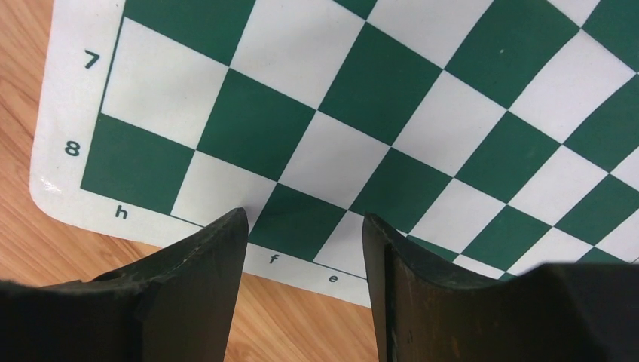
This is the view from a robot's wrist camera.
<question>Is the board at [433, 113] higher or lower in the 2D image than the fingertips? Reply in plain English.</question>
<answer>In the 2D image, the board at [433, 113] appears higher than the fingertips.</answer>
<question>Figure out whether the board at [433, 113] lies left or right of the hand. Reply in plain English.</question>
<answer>Should be right.</answer>
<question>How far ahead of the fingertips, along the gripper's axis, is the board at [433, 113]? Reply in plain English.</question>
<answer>3 cm forward.</answer>
